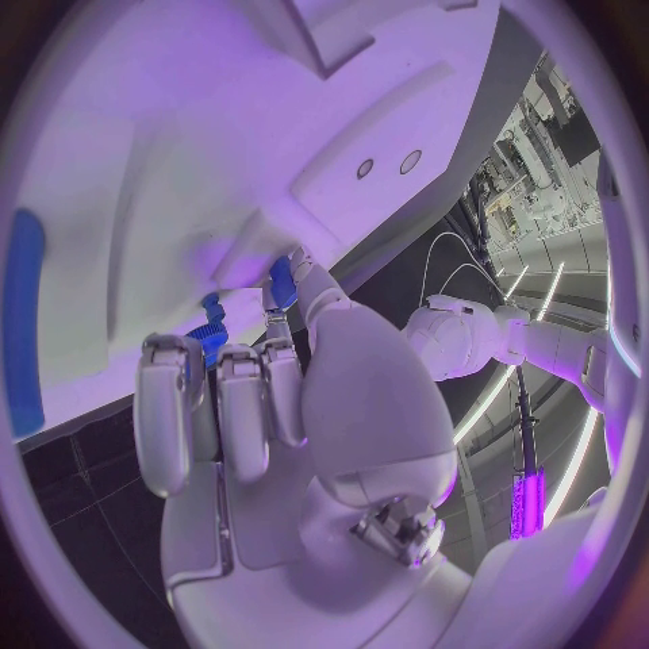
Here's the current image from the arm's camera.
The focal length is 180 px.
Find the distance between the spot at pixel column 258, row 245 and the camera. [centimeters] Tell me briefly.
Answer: Roughly 10.6 centimetres.
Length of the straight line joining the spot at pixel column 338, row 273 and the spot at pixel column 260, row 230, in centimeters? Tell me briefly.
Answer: About 21.4 centimetres.
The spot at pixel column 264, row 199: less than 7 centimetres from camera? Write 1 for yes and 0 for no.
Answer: 0
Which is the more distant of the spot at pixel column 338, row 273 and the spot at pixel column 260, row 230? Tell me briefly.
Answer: The spot at pixel column 338, row 273 is the more distant one.
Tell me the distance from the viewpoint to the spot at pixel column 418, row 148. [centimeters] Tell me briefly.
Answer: 10.1 centimetres from the camera.
